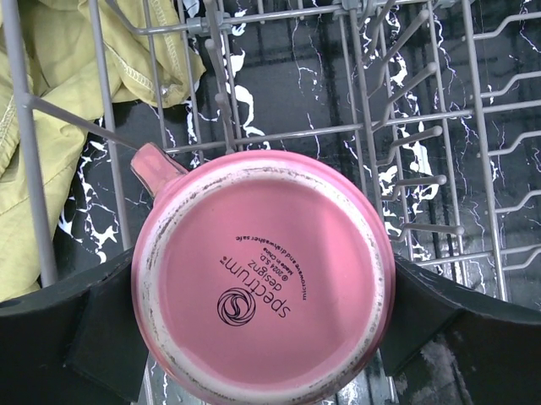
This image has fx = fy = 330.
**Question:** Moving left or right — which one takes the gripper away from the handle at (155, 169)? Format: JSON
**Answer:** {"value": "right"}

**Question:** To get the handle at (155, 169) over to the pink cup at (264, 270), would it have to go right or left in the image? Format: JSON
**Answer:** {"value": "right"}

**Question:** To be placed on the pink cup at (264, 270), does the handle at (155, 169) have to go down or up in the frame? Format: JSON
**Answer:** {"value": "down"}

